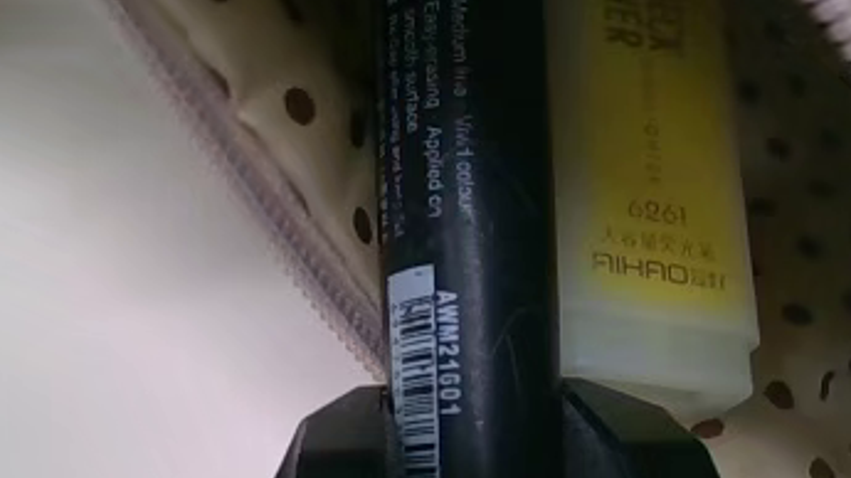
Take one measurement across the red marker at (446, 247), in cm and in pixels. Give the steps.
Physical size ≈ 1.6 cm
Opposite edges: (384, 250), (552, 242)
Size in the image = sqrt((552 - 384)^2 + (250 - 242)^2) = 168 px
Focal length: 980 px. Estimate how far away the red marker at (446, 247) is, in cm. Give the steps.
Depth = focal length * physical size / size in the image = 980 * 1.6 / 168 = 9.3 cm
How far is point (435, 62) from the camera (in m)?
0.095
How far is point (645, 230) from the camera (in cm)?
10.2
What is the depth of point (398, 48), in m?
0.096
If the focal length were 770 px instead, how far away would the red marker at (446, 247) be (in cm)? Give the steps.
Depth = focal length * physical size / size in the image = 770 * 1.6 / 168 = 7.3 cm
